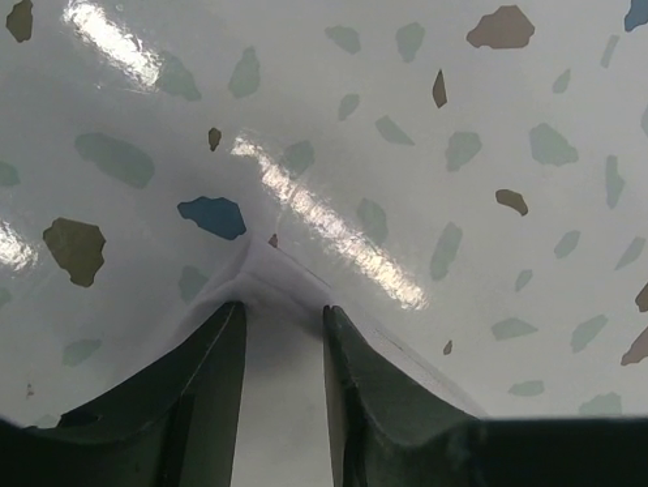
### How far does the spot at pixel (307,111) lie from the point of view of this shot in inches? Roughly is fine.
6 inches

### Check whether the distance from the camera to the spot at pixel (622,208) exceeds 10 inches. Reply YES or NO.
NO

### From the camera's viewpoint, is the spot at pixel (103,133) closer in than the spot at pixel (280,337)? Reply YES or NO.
YES

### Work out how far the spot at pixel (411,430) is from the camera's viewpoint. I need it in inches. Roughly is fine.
3 inches

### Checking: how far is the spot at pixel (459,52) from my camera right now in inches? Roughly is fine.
6 inches

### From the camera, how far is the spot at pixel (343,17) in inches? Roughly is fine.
6 inches

